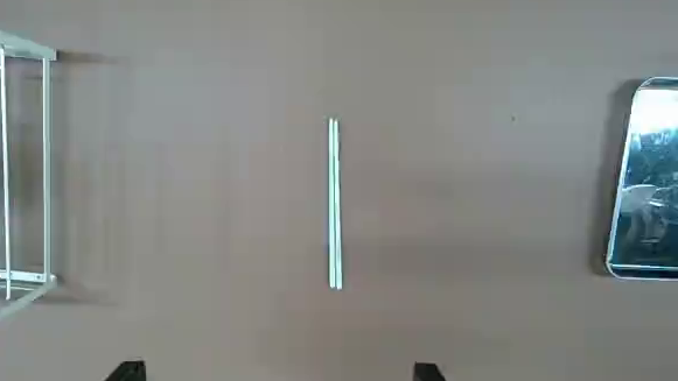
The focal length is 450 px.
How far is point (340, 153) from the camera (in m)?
0.60
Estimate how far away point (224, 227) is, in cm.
61.3
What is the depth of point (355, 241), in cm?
61.6
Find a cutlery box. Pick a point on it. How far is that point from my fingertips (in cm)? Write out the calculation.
Where the fingertips would meet: pixel (282, 369), depth ≈ 15.6 cm
Cutlery box: pixel (645, 182), depth ≈ 59.5 cm
Ahead = object depth - fingertip depth = 59.5 - 15.6 = 43.9 cm
Right of the fingertips ≈ 45.9 cm
Down from the fingertips ≈ -10.5 cm
Distance = √(ahead² + right² + down²) = √(43.9² + 45.9² + (-10.5)²) = 64.4 cm
